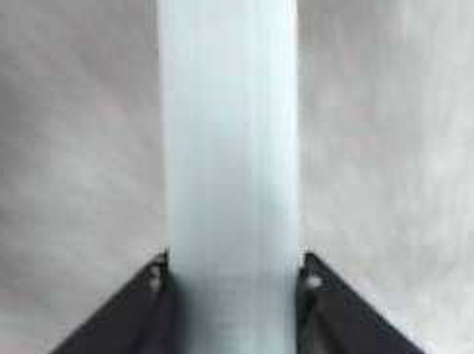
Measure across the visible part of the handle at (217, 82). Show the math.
Actual size ≈ 1.7 cm
Endpoints: (161, 83), (296, 81)
Size in the image = √((296 - 161)² + (83 - 81)²) = 135 px
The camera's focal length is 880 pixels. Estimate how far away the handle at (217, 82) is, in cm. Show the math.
Distance = focal length × actual size / size in the image = 880 × 1.7 / 135 = 11.1 cm
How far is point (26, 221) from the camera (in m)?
0.186
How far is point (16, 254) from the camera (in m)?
0.186
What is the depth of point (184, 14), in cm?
11.1
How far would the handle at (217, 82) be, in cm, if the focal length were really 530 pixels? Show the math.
Distance = focal length × actual size / size in the image = 530 × 1.7 / 135 = 6.7 cm
